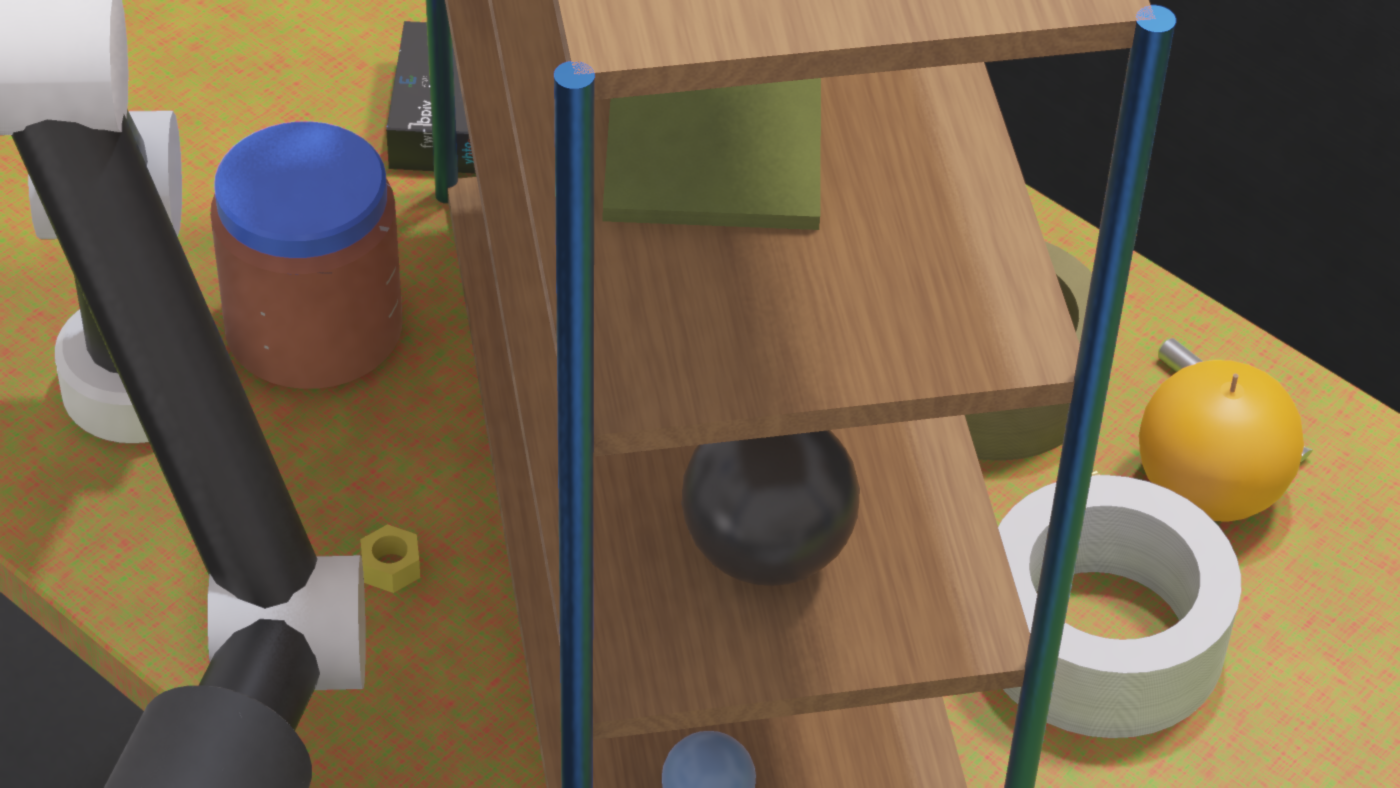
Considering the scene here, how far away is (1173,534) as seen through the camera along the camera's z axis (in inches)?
55.98

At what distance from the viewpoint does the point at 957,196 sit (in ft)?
3.750

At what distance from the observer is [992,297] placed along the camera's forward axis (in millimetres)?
1110

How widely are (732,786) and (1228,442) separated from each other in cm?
28.8

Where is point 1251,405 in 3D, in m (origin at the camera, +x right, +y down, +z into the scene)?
(0.251, 0.005, 1.443)

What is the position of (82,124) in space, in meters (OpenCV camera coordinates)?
(-0.237, -0.103, 1.215)

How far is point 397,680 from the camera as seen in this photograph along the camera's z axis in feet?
4.631

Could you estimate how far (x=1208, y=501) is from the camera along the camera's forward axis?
4.755 ft

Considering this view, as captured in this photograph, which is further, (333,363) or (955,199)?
(333,363)

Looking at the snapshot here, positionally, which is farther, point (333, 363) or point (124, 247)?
point (333, 363)

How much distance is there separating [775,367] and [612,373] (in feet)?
0.183

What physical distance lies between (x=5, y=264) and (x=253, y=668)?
0.391 m

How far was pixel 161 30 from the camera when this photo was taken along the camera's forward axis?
1.693 meters

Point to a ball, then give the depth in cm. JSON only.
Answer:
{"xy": [771, 505], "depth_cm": 118.2}

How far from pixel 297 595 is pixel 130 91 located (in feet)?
1.513

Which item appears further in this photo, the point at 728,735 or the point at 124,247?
the point at 728,735

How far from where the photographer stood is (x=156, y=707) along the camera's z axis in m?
1.242

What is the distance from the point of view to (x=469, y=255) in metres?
1.573
